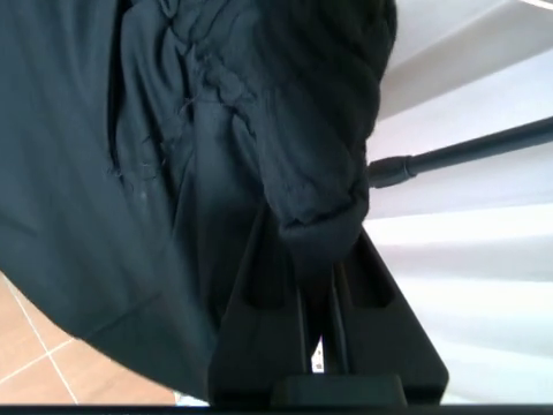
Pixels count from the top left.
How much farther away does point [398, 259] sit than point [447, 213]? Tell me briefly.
Estimated 0.184 m.
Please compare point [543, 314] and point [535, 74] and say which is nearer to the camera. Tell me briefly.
Point [535, 74], it seems.
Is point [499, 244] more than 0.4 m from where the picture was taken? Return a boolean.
True
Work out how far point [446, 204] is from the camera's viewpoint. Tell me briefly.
Maybe 0.872 m.
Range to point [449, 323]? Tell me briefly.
1.025 m or so.
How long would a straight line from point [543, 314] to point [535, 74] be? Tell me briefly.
Roughly 0.513 m in a straight line.
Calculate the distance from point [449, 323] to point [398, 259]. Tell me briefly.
Straight line: 0.222 m.
